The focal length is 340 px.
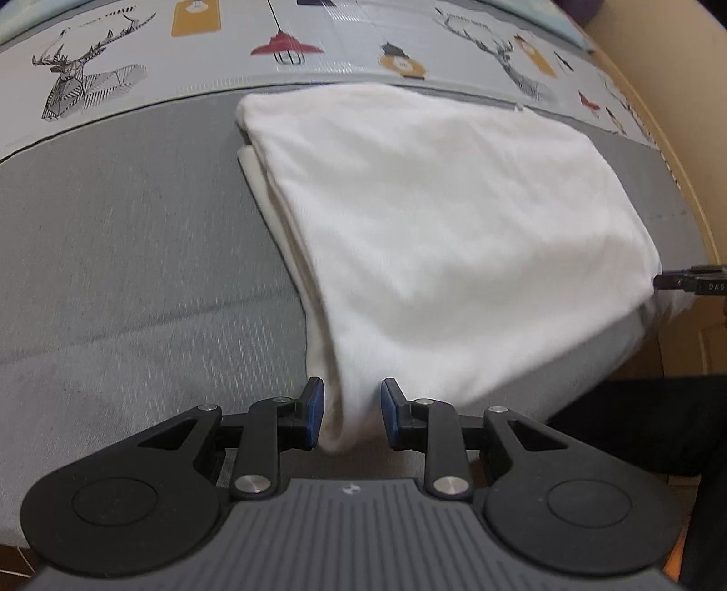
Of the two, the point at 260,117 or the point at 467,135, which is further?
the point at 467,135

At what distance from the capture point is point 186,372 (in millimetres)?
186

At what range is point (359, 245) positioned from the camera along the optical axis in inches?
7.78

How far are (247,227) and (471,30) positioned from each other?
0.56 m

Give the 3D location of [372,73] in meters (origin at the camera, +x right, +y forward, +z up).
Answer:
(0.019, 0.306, 0.250)

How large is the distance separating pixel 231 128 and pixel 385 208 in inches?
5.83

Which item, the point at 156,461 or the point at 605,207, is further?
the point at 605,207

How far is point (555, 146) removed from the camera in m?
0.32

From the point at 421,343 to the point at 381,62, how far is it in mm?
327

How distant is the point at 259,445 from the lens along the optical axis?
0.07 metres

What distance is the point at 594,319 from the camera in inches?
9.97

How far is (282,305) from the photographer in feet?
0.70

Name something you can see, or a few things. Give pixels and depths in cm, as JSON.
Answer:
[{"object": "bedspread", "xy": [113, 282], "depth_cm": 18.4}]

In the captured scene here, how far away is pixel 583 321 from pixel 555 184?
147mm

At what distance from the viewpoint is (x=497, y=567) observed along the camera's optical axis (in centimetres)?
3.8

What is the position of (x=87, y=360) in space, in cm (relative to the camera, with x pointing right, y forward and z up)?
(-17.1, 16.6, -3.6)

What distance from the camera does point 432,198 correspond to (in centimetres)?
23.1

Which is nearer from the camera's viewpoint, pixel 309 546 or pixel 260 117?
pixel 309 546
